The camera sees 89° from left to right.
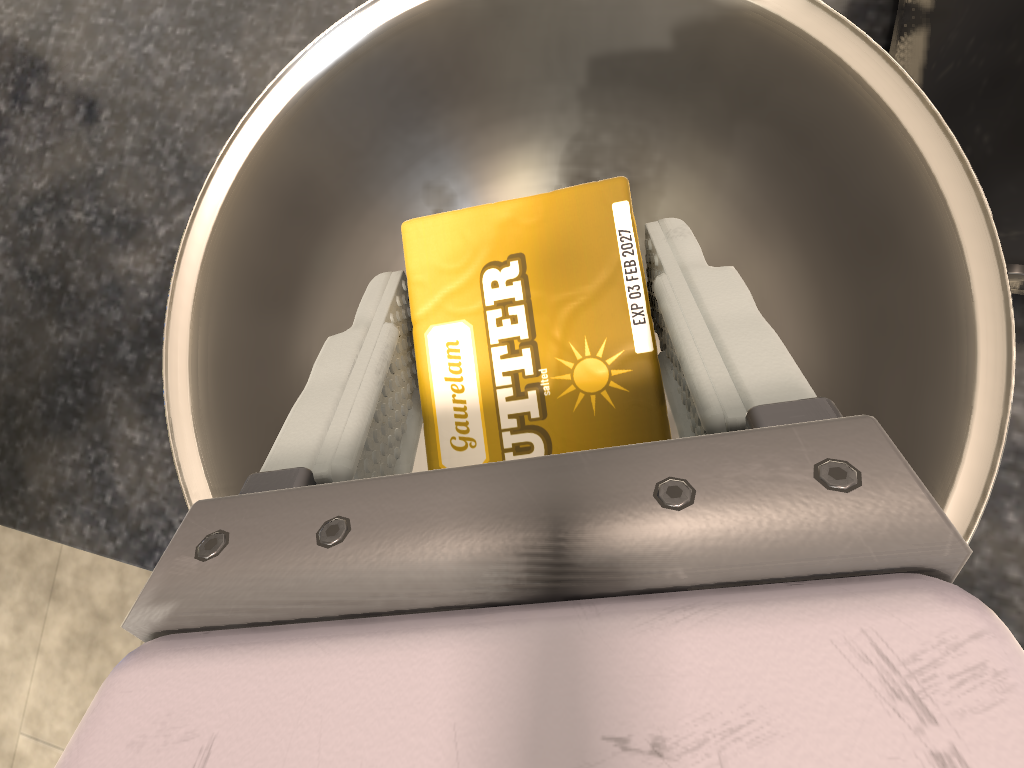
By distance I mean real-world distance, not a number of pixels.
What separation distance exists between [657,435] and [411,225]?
0.275 feet

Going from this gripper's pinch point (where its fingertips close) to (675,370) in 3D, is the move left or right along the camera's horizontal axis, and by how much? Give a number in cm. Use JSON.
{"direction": "right", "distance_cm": 3.3}

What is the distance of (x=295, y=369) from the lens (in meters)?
0.230

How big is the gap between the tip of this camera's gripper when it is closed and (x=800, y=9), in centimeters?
11.7

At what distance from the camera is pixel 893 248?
168 mm

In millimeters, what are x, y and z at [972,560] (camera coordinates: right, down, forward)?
(232, 89, 261)

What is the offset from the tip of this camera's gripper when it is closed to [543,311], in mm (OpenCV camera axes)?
(3, 9, -21)

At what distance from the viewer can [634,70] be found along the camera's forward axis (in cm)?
20.1

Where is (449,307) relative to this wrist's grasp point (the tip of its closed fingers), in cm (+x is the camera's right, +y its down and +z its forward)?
(-2.1, 0.8, -1.6)

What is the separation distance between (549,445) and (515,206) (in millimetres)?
62

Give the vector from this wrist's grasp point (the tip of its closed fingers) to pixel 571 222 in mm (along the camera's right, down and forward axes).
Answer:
(10, -13, -20)

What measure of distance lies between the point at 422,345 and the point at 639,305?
5.6 centimetres

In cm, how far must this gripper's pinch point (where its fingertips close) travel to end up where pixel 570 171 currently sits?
12.6

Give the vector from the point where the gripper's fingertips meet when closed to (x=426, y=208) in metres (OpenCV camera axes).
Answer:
(-0.047, -0.058, 0.102)

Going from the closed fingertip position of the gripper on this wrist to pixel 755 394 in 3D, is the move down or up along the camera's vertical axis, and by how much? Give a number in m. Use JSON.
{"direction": "down", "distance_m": 0.029}

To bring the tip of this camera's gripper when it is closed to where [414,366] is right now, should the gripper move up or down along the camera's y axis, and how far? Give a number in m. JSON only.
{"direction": "down", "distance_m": 0.023}

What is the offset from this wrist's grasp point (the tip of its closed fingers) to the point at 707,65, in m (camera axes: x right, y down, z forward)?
(0.065, -0.087, 0.035)

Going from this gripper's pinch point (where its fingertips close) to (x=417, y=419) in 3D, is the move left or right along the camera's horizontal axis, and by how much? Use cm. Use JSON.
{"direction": "left", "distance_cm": 2.9}

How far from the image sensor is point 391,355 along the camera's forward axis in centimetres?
12.1

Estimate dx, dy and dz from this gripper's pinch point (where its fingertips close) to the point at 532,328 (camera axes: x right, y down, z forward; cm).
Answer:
(0.0, 1.4, -2.1)
